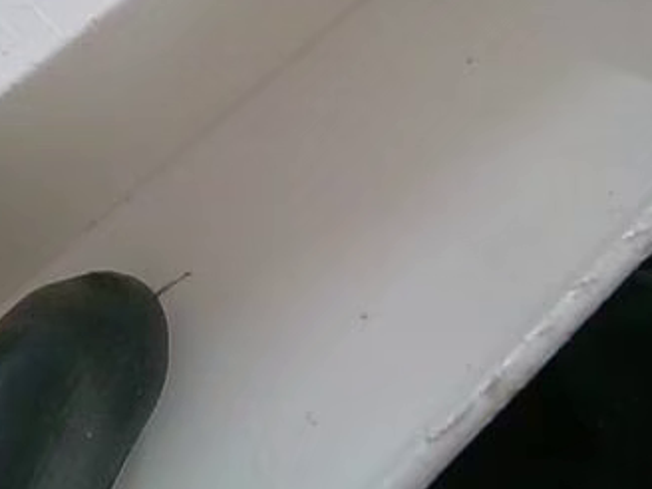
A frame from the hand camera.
**Question:** the spot at pixel (207, 482) or the spot at pixel (388, 118) nearer to camera
**Answer:** the spot at pixel (207, 482)

**Question:** the spot at pixel (651, 336) or the spot at pixel (273, 297) nearer to camera
**Answer:** the spot at pixel (651, 336)

**Question:** Kindly provide the distance between the spot at pixel (418, 374) and the spot at pixel (388, 118). Give it in cm. Roughly is fine.
**Answer:** 4 cm

**Question:** Is the spot at pixel (615, 100) out past 27 cm from the camera?
**Answer:** nope

